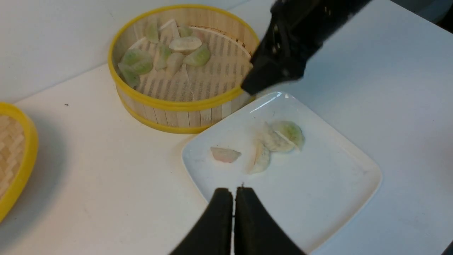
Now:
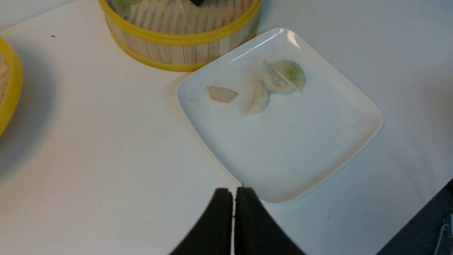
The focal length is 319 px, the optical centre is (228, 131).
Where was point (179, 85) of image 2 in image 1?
[184, 147]
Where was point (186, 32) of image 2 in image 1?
[190, 98]
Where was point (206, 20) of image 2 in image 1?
[209, 85]
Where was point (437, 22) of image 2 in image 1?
[426, 80]
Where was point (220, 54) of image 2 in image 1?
[222, 116]
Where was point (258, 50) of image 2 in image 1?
[259, 112]
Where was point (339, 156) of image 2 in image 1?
[343, 214]
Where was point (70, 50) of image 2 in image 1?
[82, 117]
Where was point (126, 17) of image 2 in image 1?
[135, 87]
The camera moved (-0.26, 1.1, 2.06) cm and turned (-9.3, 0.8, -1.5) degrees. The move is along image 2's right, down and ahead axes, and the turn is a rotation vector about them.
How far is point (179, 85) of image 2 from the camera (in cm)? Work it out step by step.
Match in image 1: (184, 147)
Lens distortion: small
Corrected for the turn = (184, 147) rotated by (9.3, -0.8, 1.5) degrees = (179, 94)
Parallax in y = 94 - 85 = 9 px, too small to triangulate
Estimated depth: about 46.7 cm
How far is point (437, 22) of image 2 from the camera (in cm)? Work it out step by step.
Match in image 1: (426, 80)
Lens distortion: small
Corrected for the turn = (426, 80) rotated by (9.3, -0.8, 1.5) degrees = (429, 31)
Parallax in y = 31 - 22 = 9 px, too small to triangulate
Estimated depth: about 59.2 cm
